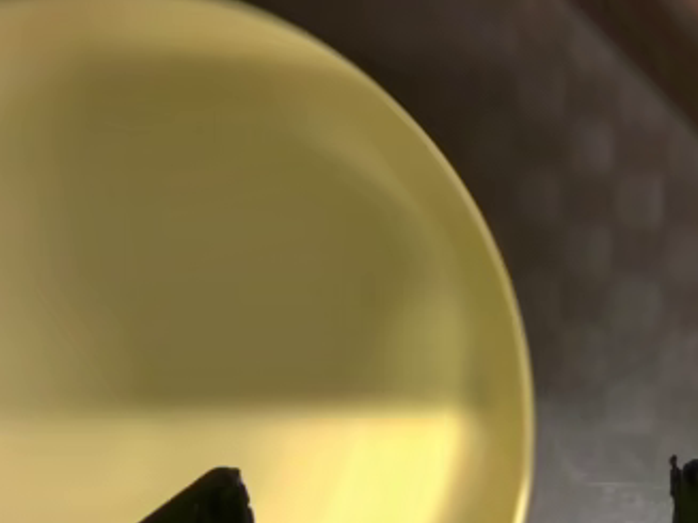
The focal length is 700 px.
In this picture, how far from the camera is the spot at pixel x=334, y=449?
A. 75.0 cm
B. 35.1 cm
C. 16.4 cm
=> C
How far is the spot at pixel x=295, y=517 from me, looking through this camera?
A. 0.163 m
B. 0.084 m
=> A
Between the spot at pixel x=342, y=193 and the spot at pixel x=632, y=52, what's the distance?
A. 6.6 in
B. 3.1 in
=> B
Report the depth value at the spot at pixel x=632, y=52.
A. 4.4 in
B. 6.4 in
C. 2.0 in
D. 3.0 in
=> B
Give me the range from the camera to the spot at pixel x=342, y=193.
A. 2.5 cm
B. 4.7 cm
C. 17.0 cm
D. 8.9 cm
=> C
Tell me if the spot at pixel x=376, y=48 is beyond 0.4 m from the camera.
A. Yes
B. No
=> B
